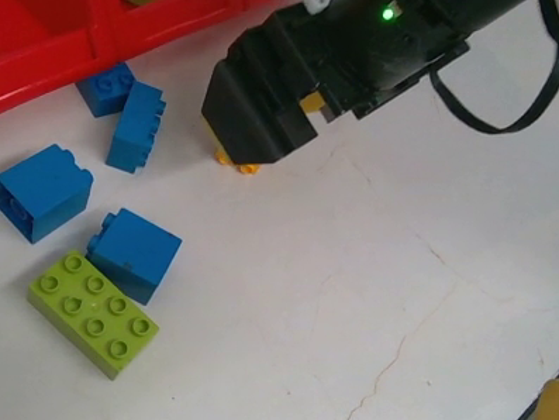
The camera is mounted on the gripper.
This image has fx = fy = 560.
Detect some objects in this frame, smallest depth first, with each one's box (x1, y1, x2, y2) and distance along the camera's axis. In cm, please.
lime green toy brick: [28, 251, 159, 379]; 28.0 cm
blue toy brick: [86, 209, 182, 304]; 29.1 cm
blue toy brick: [106, 82, 166, 173]; 33.1 cm
blue toy brick: [76, 63, 135, 117]; 35.0 cm

